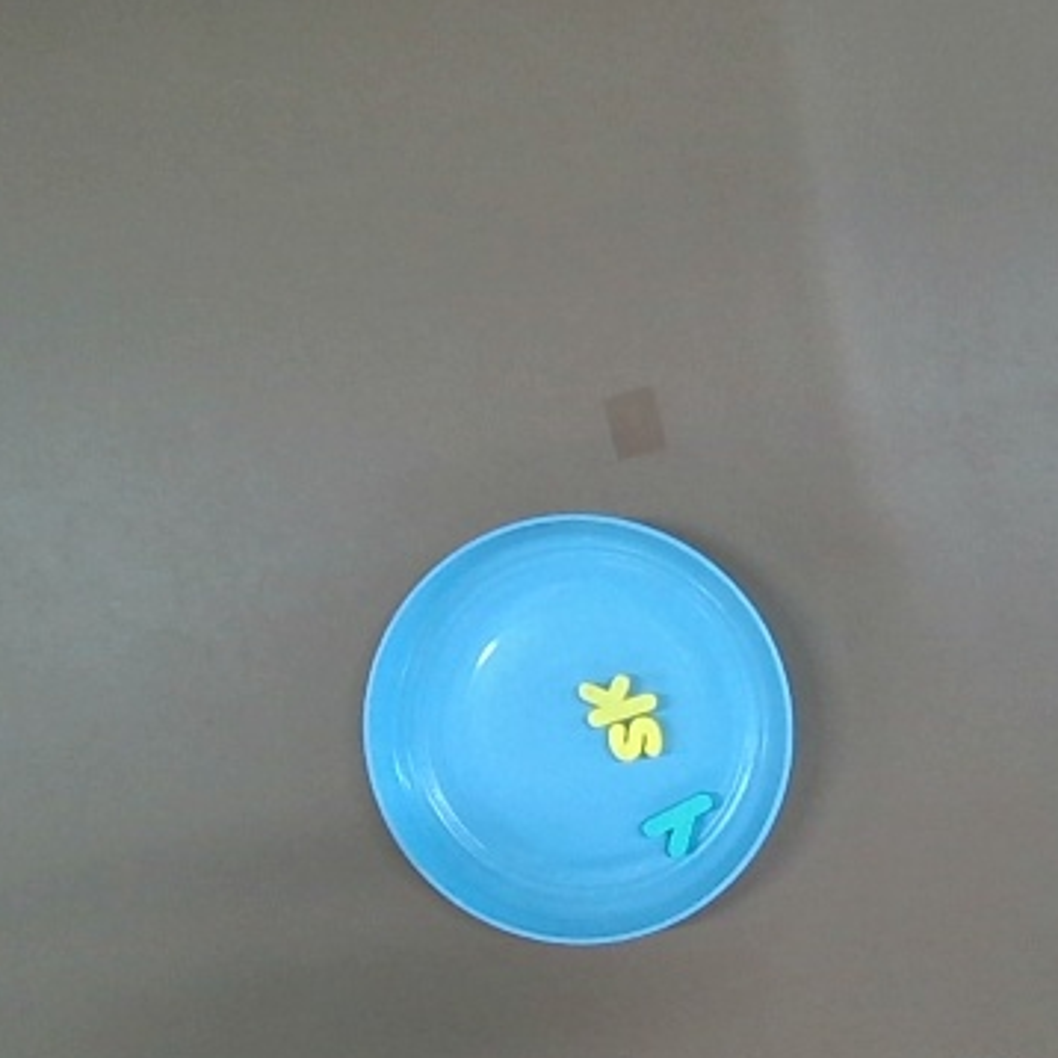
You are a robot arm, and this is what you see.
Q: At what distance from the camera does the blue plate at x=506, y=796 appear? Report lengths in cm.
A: About 54.8 cm from the camera.
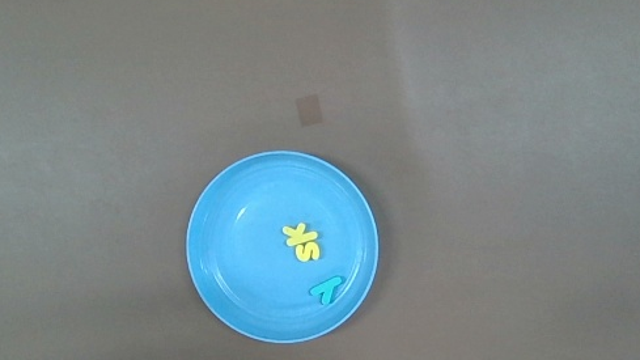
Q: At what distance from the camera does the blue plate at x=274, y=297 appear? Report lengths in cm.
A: About 54.3 cm from the camera.
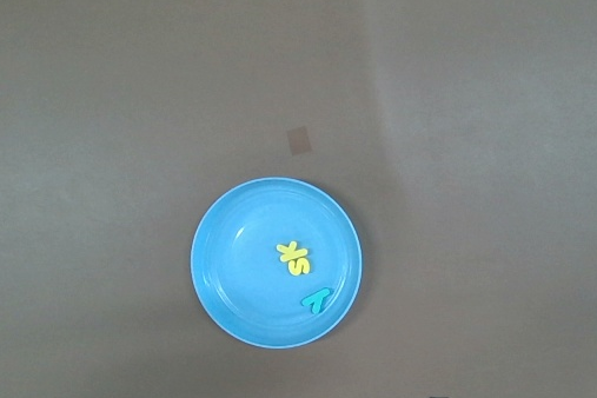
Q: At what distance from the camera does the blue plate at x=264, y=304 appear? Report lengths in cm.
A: About 54.7 cm from the camera.
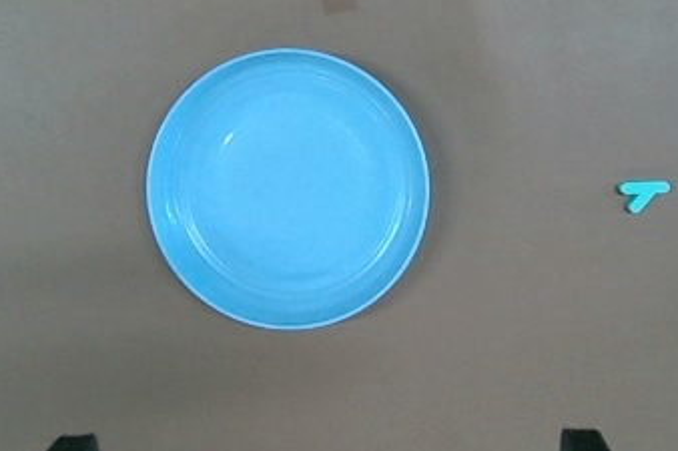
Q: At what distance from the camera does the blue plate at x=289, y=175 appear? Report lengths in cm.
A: About 56.4 cm from the camera.
